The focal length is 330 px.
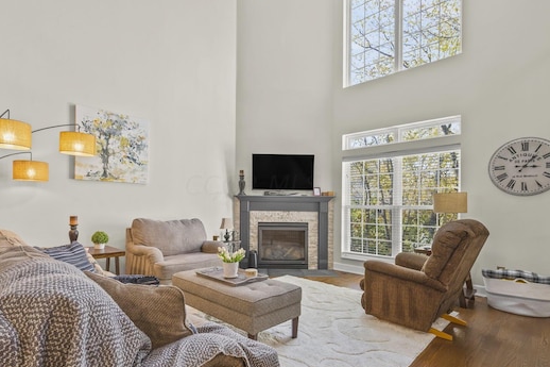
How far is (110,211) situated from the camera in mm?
4274

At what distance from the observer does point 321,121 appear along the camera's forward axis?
6013 mm

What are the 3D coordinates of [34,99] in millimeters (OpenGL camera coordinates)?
(-2756, 959, -3609)

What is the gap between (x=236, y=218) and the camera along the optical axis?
19.3ft

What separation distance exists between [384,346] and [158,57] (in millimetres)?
4645

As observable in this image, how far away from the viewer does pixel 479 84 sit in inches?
178

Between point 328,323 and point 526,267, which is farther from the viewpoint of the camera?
point 526,267

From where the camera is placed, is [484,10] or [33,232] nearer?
[33,232]

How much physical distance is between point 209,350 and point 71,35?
428cm

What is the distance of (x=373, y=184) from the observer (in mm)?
5590

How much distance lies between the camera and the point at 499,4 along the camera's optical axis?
4.45 metres

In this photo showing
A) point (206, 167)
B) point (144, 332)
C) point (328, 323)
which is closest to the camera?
point (144, 332)

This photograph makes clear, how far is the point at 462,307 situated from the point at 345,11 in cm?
512

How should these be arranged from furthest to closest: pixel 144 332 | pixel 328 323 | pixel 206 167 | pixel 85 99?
pixel 206 167 → pixel 85 99 → pixel 328 323 → pixel 144 332

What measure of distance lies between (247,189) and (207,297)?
3357 millimetres

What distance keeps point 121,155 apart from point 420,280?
3822mm

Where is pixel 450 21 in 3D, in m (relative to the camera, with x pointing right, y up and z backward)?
(2.52, 2.33, -4.98)

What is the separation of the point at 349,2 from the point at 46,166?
5.62m

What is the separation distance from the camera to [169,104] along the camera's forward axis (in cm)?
499

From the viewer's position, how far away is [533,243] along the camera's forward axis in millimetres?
4076

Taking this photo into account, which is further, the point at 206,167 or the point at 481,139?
the point at 206,167

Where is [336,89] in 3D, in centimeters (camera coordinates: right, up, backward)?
(107, 167, -602)

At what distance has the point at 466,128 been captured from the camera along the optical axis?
4.59 meters
